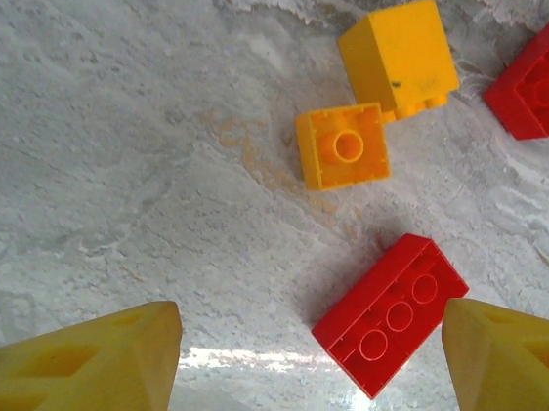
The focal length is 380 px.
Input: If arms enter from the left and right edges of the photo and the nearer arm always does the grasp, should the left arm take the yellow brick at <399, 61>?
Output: no
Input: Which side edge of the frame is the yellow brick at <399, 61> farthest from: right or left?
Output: left
